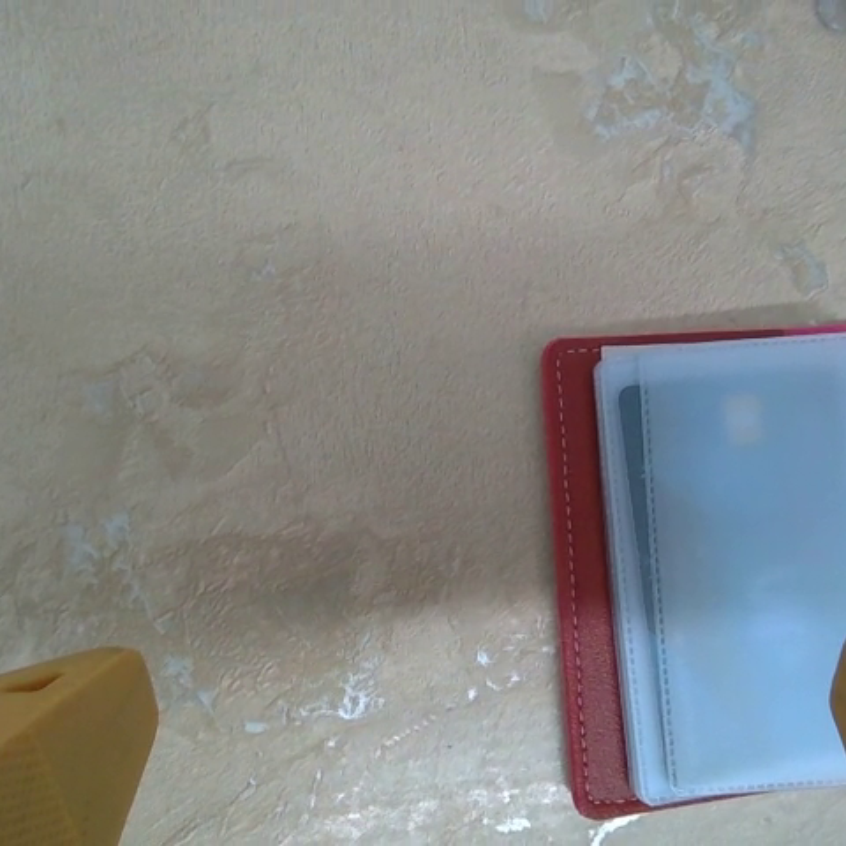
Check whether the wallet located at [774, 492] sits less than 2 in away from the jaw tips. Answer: Nope
